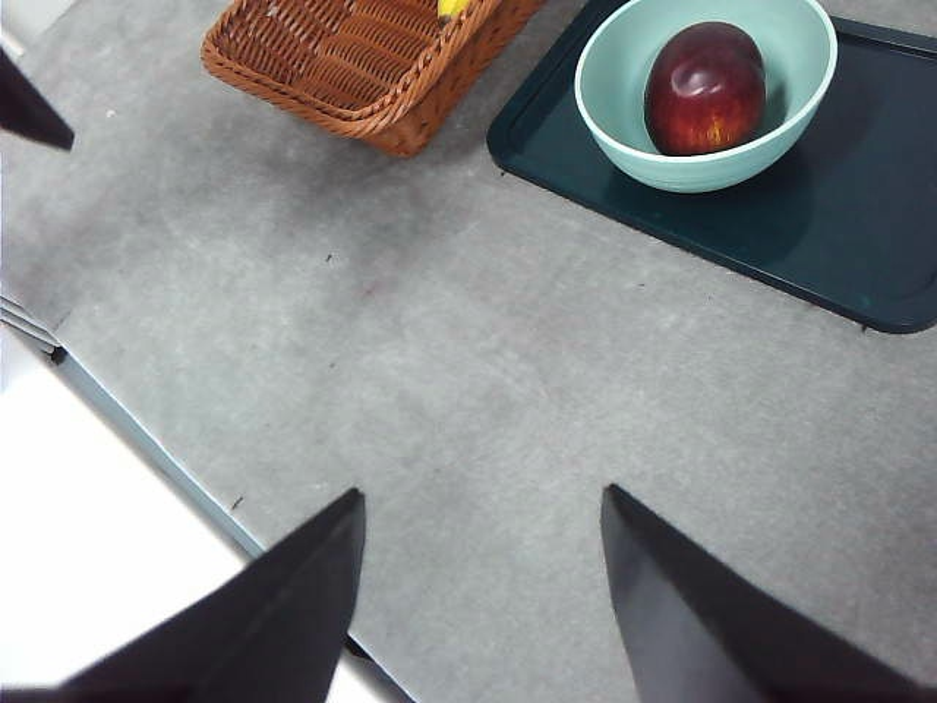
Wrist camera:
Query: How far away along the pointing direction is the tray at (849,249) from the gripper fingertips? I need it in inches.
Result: ~8.1 inches.
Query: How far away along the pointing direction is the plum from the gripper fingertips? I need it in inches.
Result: ~9.3 inches.
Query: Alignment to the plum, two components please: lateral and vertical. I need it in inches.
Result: Right by 4.2 inches; up by 2.9 inches.
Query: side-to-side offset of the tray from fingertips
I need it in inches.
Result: Right by 6.9 inches.
